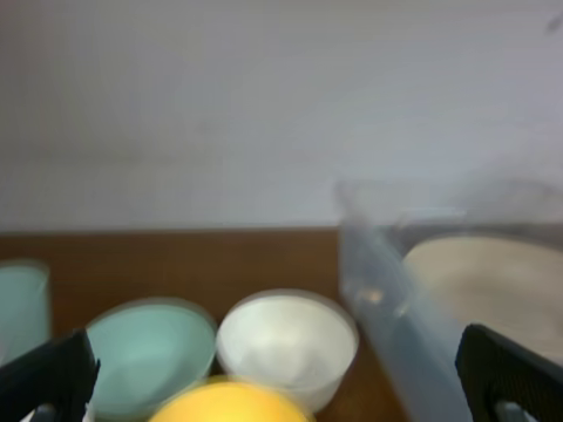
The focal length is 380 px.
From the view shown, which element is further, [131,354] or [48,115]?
[48,115]

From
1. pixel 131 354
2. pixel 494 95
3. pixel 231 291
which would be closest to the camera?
pixel 131 354

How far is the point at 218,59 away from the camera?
0.55m

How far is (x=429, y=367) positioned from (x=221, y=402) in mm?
151

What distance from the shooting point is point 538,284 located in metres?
0.43

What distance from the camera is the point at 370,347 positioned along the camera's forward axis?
391 mm

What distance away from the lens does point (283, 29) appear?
53.9cm

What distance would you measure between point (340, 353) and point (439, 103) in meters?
0.44

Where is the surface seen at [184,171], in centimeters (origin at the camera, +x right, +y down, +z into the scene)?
(-15.3, -6.2, 60.2)

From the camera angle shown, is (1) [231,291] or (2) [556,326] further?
(1) [231,291]

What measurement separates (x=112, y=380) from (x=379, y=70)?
1.725 ft

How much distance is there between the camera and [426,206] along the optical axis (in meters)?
0.47

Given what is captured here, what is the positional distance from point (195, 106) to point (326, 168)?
22.7cm

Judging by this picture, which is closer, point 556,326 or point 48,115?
point 556,326

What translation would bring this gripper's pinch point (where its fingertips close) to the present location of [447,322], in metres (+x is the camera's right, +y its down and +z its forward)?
(0.096, 0.030, 0.122)

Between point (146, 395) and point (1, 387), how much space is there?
297 millimetres

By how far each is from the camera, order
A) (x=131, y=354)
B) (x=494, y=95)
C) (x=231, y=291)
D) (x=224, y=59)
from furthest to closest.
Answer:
(x=494, y=95)
(x=224, y=59)
(x=231, y=291)
(x=131, y=354)

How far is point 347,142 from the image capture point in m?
0.61

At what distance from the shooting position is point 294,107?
581 mm

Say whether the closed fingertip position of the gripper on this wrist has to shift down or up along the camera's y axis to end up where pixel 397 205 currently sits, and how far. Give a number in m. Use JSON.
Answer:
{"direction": "up", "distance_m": 0.040}

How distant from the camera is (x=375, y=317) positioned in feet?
1.21

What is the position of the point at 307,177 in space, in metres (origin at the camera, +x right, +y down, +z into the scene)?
(0.043, -0.055, 0.627)

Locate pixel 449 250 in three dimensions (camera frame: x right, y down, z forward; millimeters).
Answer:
(204, 48, 461)

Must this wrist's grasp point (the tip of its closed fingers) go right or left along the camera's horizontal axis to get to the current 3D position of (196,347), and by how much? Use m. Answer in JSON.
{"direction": "left", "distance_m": 0.078}

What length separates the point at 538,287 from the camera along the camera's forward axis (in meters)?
0.42

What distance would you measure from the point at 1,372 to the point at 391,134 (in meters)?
0.61

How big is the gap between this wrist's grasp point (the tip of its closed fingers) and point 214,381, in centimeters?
28.0
